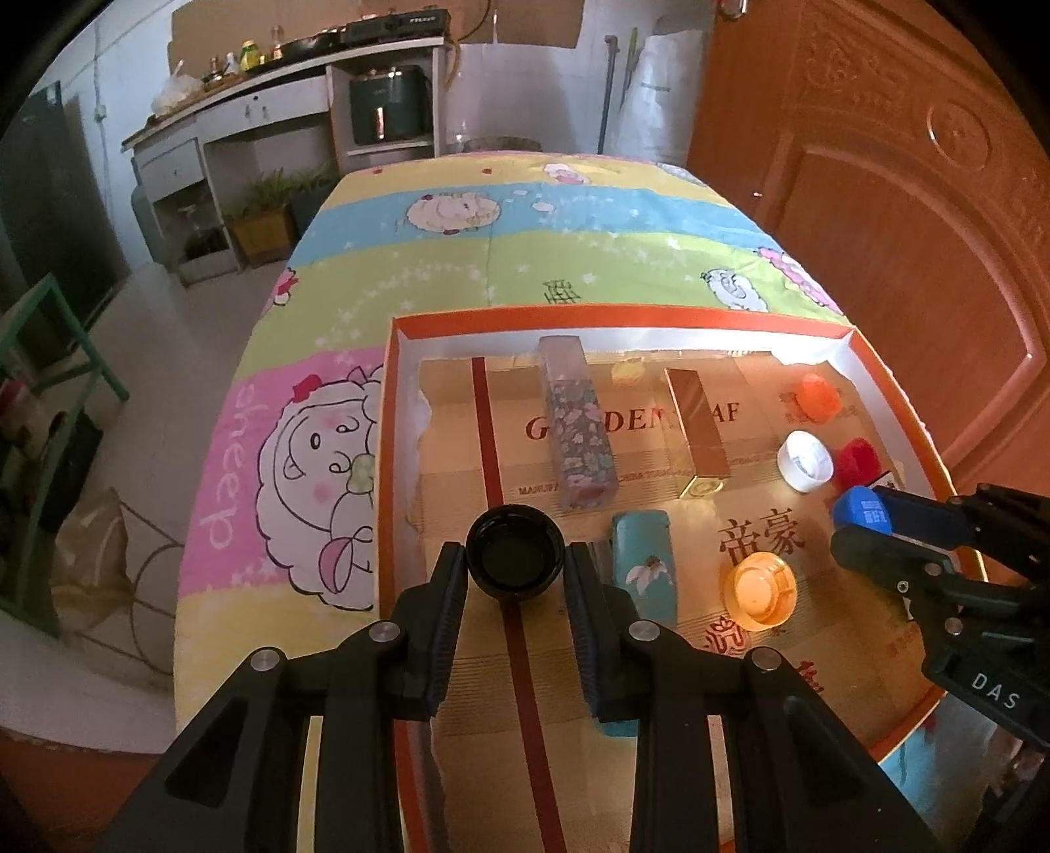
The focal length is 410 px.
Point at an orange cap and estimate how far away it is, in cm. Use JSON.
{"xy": [760, 594], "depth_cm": 12.8}
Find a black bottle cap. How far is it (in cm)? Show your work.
Position in the image: (516, 549)
Edge pixels: (515, 504), (515, 600)
Apparent size = 600 - 504 = 96 px
Actual size ≈ 3.0 cm
Depth = focal length * actual size / apparent size = 410 * 3.0 / 96 = 12.8 cm
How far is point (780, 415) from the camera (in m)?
0.19
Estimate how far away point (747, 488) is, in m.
0.16
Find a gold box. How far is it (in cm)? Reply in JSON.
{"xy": [697, 460], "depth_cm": 15.0}
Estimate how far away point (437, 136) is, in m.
0.96
